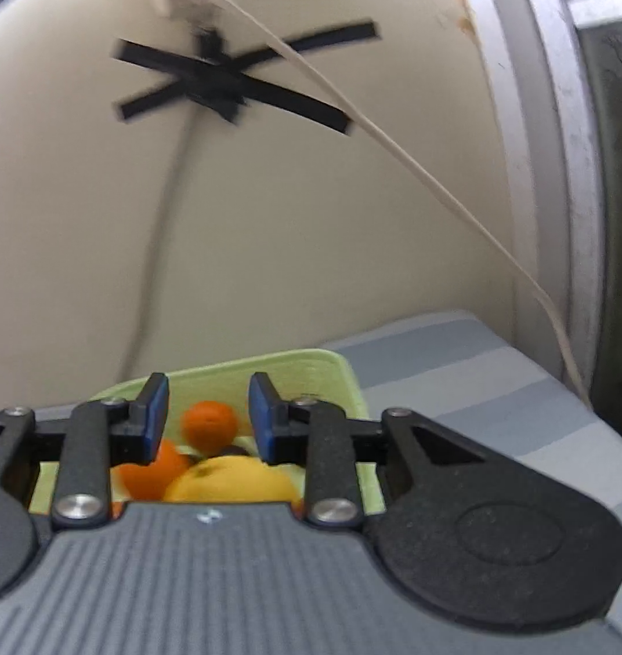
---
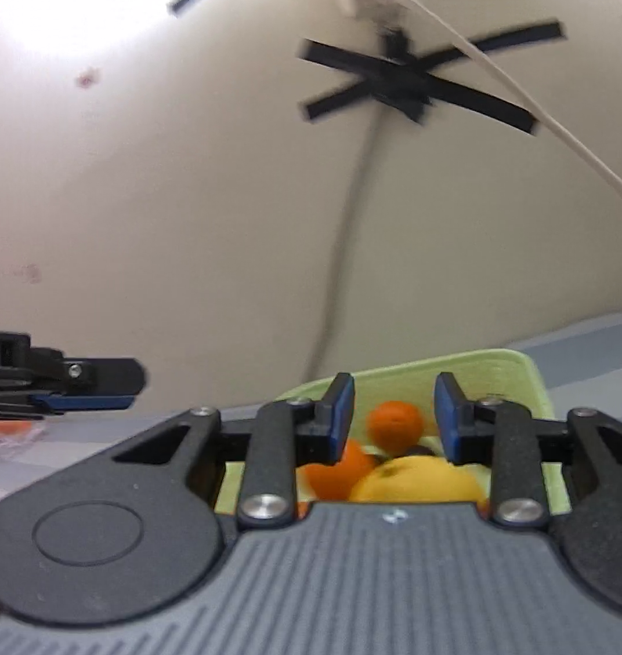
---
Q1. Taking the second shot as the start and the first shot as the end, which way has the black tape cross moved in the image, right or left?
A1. left

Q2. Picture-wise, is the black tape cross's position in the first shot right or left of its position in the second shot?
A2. left

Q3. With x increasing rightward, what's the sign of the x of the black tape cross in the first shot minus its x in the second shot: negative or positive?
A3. negative

